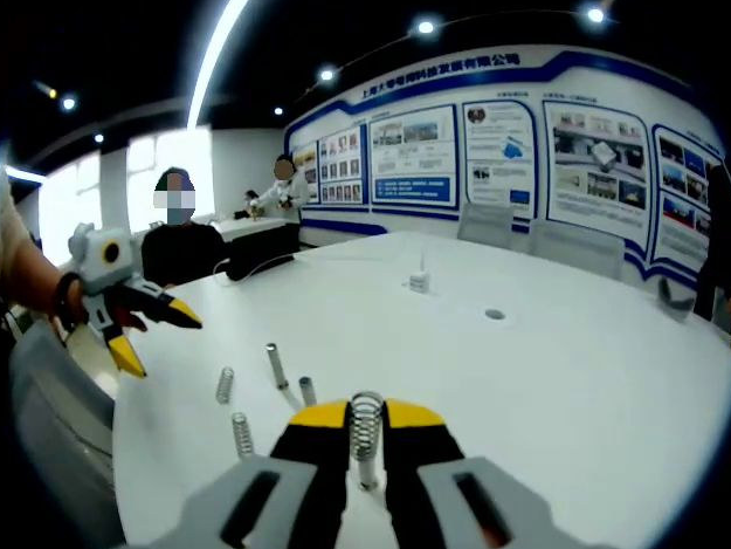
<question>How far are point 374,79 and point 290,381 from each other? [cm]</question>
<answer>The distance is about 335.8 cm.</answer>
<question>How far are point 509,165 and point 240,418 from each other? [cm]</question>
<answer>The distance is about 224.7 cm.</answer>
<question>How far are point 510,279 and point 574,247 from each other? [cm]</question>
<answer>The distance is about 44.8 cm.</answer>
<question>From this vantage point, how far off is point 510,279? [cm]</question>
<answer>56.0 cm.</answer>
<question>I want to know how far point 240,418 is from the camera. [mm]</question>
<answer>Somewhere near 193 mm.</answer>
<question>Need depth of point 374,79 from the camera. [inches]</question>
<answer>Roughly 93.7 in.</answer>
